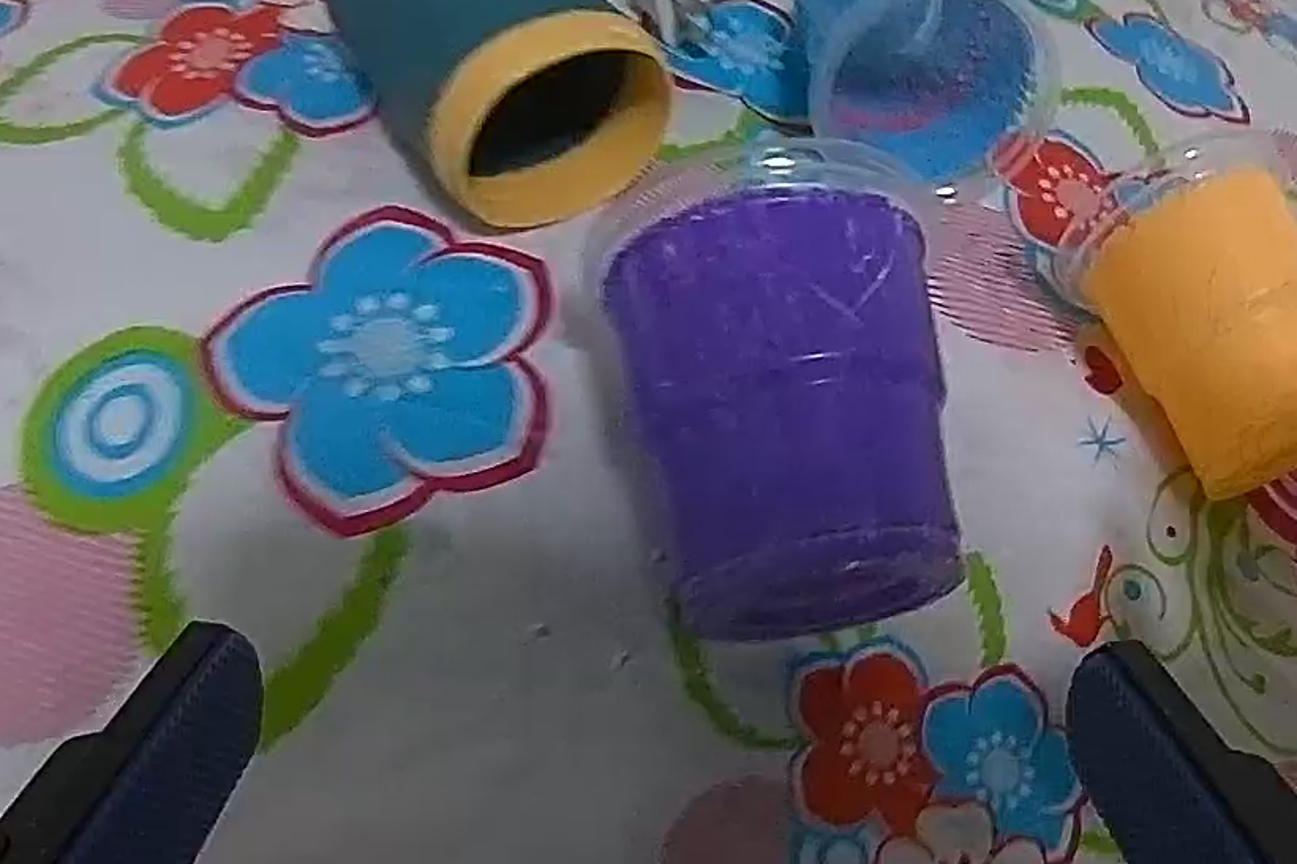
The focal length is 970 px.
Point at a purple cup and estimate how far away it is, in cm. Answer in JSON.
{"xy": [781, 406], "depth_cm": 16.5}
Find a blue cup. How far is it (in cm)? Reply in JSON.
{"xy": [915, 41], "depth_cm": 30.7}
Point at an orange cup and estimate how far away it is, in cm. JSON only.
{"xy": [1225, 327], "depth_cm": 21.3}
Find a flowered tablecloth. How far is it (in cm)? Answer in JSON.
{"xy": [392, 831], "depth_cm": 15.8}
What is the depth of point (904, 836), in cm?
17.0
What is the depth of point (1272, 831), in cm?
6.7
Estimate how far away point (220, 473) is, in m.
0.200
